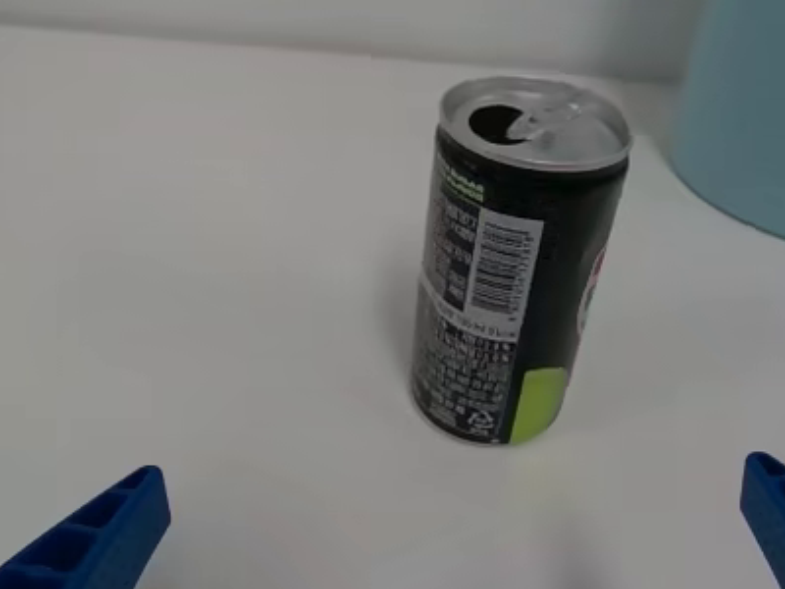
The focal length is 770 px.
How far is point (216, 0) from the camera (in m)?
0.472
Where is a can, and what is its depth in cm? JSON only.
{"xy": [523, 207], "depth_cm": 19.0}
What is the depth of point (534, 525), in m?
0.219
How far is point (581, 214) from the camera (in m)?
0.194
